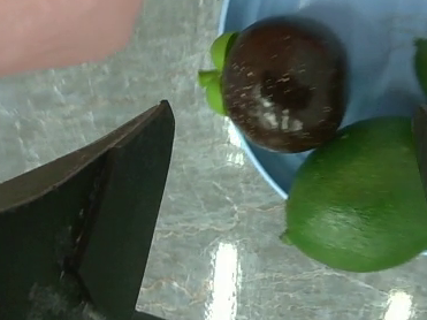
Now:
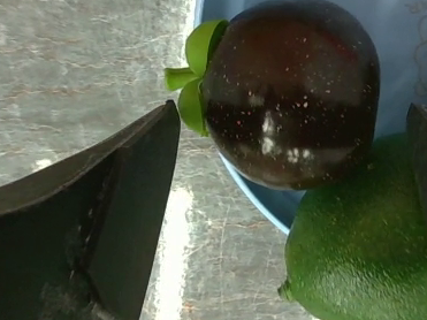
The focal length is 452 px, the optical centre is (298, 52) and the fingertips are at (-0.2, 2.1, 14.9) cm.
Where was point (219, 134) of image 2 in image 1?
[232, 110]
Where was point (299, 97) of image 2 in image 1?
[287, 80]
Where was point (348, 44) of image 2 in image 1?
[318, 42]
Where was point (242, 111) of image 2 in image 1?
[247, 92]
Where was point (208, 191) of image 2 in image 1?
[234, 179]
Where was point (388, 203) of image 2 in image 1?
[359, 159]
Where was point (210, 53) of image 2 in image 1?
[226, 54]
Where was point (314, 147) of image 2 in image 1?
[298, 115]
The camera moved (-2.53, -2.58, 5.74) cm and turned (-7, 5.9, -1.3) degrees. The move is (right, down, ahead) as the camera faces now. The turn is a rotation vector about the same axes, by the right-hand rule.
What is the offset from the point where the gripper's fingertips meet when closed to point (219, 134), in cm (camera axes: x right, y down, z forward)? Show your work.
Same point in image 1: (232, 110)
Lens distortion: small
Without the rotation = (232, 110) rotated by (7, -5.9, 1.3) degrees = (184, 53)
Parallax in y = 53 − 134 = -81 px
Pixels from centre = 53 − 52 = 1 px
Depth = (focal length × move down − pixels from centre × move ahead) ÷ parallax = (452 × (-2.58) − 1 × 5.74) ÷ (-81) = (-1166.16 − 5.74) ÷ (-81) = -1171.9 ÷ (-81) = 14.5 cm
Right of the camera = (x − centre x) × depth ÷ focal length = (219 − 298) × 14.5 ÷ 452 = -2.5 cm
Down from the camera = (y − centre y) × depth ÷ focal length = (134 − 52) × 14.5 ÷ 452 = 2.6 cm
From the fingertips = (right, down, depth) − fingertips = (-2.5, 2.6, 14.5) − (-0.2, 2.1, 14.9) = (-2.3, 0.5, -0.4) cm
If I closed now, would that point be between the fingertips? maybe
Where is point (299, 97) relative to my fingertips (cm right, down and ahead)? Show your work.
Same point in image 1: (287, 80)
Lens distortion: small
Without the rotation = (287, 80) rotated by (7, -5.9, 1.3) degrees = (240, 24)
Parallax in y = 24 − 97 = -73 px
Pixels from centre = 24 − 52 = -28 px
Depth = (focal length × move down − pixels from centre × move ahead) ÷ parallax = (452 × (-2.58) − (-28) × 5.74) ÷ (-73) = (-1166.16 − (-160.72)) ÷ (-73) = -1005.44 ÷ (-73) = 13.8 cm
Right of the camera = (x − centre x) × depth ÷ focal length = (299 − 298) × 13.8 ÷ 452 = 0.0 cm
Down from the camera = (y − centre y) × depth ÷ focal length = (97 − 52) × 13.8 ÷ 452 = 1.4 cm
From the fingertips = (right, down, depth) − fingertips = (0.0, 1.4, 13.8) − (-0.2, 2.1, 14.9) = (0.2, -0.7, -1.1) cm
If I closed now, would that point be between the fingertips? maybe
